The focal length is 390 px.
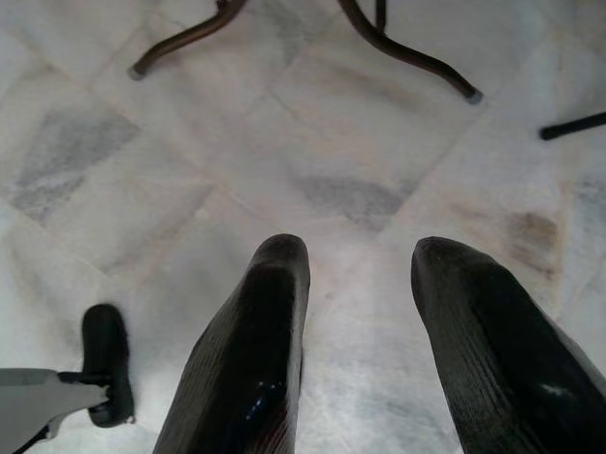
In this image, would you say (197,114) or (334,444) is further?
(197,114)

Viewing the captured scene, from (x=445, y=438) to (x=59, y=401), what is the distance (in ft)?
1.840

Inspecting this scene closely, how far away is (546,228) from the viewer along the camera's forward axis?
68.5 cm

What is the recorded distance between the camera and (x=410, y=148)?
70.1 centimetres

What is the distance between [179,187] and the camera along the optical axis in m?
0.692

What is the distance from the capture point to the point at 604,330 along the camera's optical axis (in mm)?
663

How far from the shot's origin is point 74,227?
687 mm

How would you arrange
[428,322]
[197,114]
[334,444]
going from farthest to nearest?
[197,114], [334,444], [428,322]

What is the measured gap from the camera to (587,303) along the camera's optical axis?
2.195 feet

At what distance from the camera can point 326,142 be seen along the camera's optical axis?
70.2 cm

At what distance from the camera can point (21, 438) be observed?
1.345ft

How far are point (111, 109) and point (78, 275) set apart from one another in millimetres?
308

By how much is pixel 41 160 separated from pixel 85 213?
137 millimetres

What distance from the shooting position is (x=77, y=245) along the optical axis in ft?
2.236

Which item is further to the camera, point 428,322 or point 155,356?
point 155,356

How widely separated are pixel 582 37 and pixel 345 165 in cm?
61.5

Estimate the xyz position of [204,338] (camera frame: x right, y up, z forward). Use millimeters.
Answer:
(-17, -19, 65)

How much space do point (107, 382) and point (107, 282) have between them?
0.169m

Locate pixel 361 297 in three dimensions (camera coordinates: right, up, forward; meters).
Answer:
(0.098, -0.120, 0.662)

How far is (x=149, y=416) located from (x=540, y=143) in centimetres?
83.2

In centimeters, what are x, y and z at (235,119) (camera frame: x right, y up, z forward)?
(-12.4, 19.6, 71.1)

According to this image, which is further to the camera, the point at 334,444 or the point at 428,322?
the point at 334,444

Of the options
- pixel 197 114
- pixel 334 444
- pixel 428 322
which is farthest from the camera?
pixel 197 114
